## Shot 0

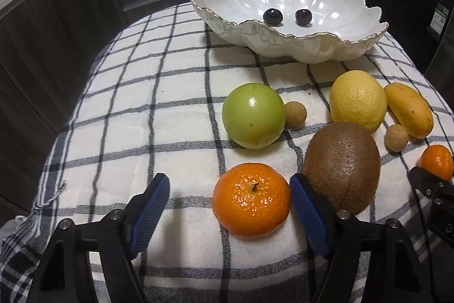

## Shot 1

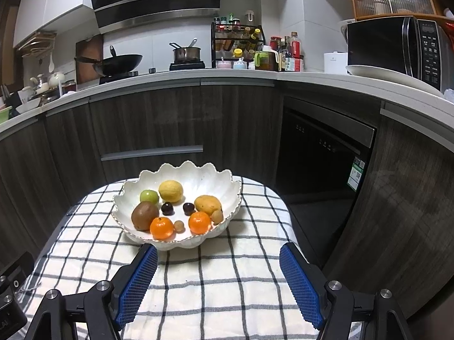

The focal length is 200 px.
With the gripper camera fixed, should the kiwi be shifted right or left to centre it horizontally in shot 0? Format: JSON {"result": "left"}
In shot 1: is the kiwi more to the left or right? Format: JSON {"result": "left"}
